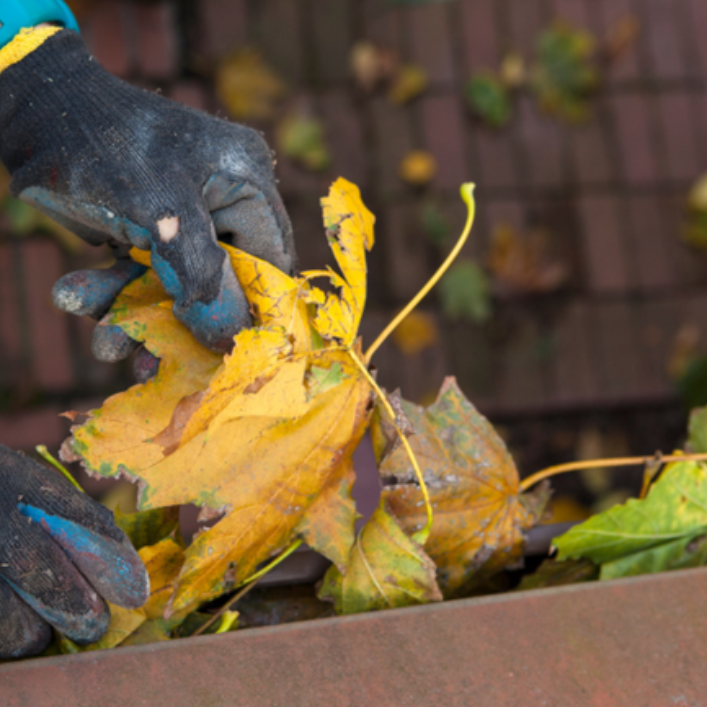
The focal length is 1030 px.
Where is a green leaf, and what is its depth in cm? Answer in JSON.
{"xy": [649, 524], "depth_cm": 47.4}
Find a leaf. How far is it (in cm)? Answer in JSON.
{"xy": [245, 415], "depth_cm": 43.2}
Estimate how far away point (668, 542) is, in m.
0.482
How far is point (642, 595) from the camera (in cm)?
45.3
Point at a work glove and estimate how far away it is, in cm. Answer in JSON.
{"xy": [133, 182], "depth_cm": 48.0}
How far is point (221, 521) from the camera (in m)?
0.425
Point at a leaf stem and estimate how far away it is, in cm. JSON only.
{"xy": [407, 448], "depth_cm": 44.5}
